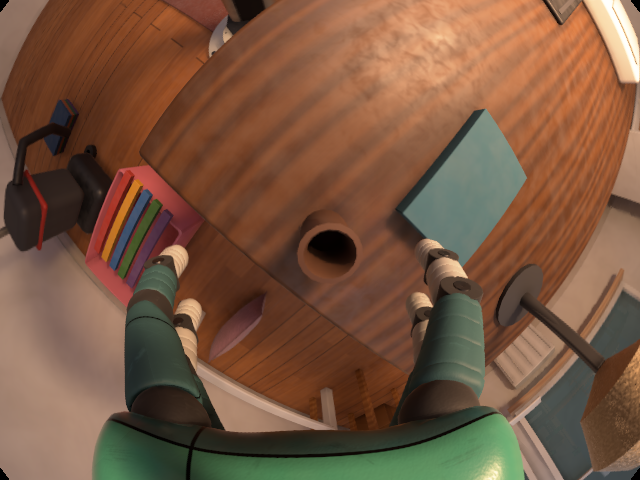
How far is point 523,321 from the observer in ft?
1.584

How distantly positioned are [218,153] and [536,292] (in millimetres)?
776

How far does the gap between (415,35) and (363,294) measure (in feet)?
1.457

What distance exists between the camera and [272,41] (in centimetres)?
24.9

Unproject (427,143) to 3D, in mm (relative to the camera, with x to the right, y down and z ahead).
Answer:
(164, -147, 314)

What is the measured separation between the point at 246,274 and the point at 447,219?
1.070 m

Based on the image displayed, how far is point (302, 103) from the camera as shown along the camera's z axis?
0.286 metres

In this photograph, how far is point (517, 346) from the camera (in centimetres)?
146.8

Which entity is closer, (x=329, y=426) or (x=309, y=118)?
(x=309, y=118)

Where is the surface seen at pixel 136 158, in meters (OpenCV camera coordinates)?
(-0.971, -0.431, 0.936)

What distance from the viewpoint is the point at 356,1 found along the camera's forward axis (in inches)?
8.99

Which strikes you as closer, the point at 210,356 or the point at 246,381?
the point at 210,356

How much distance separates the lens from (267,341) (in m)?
1.360

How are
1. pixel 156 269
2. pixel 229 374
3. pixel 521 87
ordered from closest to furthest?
pixel 156 269 → pixel 521 87 → pixel 229 374

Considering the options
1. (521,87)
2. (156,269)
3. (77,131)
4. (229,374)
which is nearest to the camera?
(156,269)

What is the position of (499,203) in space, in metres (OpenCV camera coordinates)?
(0.307, -0.062, 0.321)

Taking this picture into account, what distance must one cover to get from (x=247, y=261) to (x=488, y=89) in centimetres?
117.5

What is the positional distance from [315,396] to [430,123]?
1931 millimetres

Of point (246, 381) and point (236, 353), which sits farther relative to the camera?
point (246, 381)

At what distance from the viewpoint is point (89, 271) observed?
41.49 inches

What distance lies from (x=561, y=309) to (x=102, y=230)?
3.456 meters

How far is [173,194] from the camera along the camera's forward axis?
0.934 meters

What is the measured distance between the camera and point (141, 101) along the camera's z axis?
836mm
